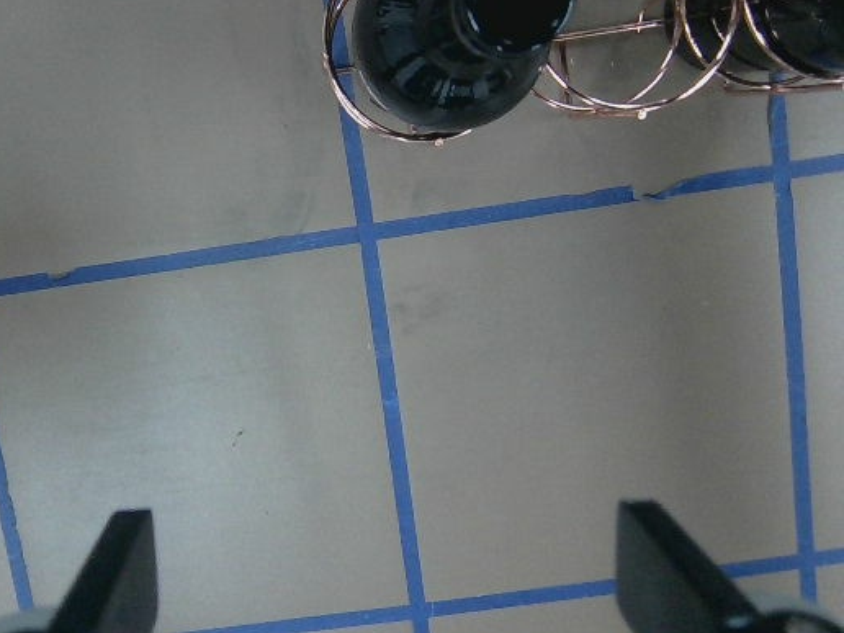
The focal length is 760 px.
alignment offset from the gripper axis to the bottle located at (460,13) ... 2.0 cm right, then 11.1 cm up
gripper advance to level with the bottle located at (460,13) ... 2.9 cm
